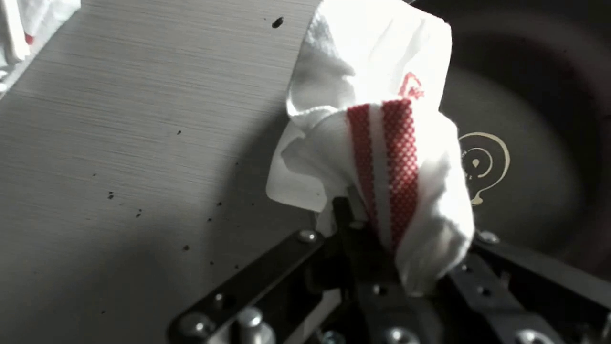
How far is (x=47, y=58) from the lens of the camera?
36.8 centimetres

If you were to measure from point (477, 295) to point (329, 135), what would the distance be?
0.242 feet

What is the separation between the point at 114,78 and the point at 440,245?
0.373 m

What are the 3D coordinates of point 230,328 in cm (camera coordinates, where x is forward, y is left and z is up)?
(8.1, 1.7, -3.6)

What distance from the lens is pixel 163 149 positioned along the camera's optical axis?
368 millimetres

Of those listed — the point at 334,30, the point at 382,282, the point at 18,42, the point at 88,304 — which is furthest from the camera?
the point at 88,304

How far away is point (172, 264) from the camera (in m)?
0.383

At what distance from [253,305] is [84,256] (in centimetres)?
38.7

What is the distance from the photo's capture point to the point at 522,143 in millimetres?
328

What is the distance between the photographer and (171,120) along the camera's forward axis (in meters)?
0.364

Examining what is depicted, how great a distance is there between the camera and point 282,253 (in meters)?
0.110

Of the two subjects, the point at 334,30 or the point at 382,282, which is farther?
the point at 334,30

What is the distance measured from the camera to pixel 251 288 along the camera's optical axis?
0.308 feet

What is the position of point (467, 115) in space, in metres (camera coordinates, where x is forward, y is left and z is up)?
(0.332, -0.153, 0.054)

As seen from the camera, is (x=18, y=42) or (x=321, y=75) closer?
(x=321, y=75)

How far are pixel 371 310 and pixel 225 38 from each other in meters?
0.330

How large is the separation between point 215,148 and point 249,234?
0.097 meters

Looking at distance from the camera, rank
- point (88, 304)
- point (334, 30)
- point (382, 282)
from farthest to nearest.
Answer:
point (88, 304), point (334, 30), point (382, 282)

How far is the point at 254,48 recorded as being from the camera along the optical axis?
1.143 ft

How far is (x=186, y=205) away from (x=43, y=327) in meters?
0.227

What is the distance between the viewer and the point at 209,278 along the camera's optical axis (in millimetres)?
381

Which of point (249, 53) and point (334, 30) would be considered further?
point (249, 53)

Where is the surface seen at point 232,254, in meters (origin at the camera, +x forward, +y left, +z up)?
(0.375, 0.078, -0.088)
